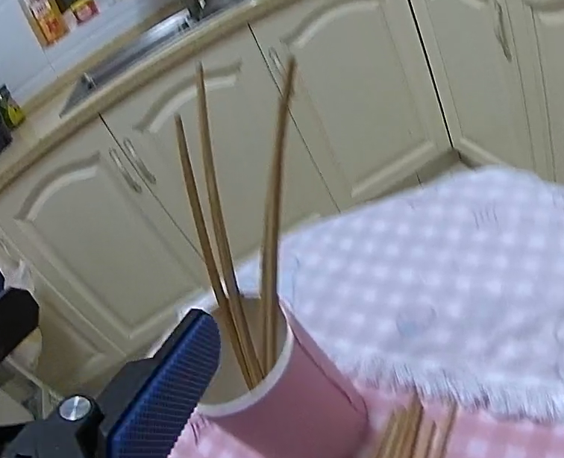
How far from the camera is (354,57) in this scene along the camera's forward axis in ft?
3.876

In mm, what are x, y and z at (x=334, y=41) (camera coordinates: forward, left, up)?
(1139, -124, 491)

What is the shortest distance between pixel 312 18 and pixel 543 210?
932 mm

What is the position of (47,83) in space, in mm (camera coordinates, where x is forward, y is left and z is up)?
(1486, 898, 488)

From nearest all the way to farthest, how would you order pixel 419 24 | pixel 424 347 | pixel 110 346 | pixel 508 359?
pixel 508 359 < pixel 424 347 < pixel 419 24 < pixel 110 346

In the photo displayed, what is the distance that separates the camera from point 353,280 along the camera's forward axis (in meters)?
0.388

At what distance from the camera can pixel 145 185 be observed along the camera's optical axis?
3.917 feet

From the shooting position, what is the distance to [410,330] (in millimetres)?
327

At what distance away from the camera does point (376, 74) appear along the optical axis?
1.229 metres

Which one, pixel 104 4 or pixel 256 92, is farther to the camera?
pixel 104 4

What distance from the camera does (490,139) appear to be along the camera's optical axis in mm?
1178

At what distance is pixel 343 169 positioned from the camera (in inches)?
53.64

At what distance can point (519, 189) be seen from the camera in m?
0.361

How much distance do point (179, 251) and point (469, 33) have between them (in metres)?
0.978

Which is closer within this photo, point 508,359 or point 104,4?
point 508,359

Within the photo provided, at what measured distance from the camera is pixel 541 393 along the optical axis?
24.0cm

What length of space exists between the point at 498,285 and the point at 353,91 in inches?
40.07

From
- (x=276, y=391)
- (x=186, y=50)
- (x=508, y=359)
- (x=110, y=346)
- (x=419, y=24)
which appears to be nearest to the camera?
(x=276, y=391)

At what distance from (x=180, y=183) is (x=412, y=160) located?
0.731 metres

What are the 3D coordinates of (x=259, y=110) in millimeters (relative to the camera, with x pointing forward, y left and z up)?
(1181, 66, 306)

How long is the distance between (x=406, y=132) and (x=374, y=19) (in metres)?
0.381

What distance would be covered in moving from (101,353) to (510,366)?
142.7 centimetres

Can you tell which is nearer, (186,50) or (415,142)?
(186,50)
